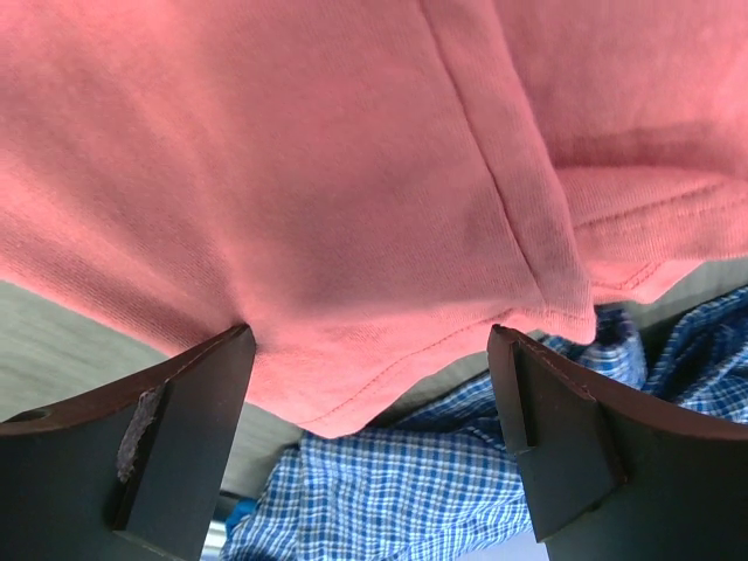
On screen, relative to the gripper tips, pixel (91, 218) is higher.
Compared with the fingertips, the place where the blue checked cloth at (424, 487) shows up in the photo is lower.
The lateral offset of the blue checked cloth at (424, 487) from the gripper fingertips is 25 mm right.
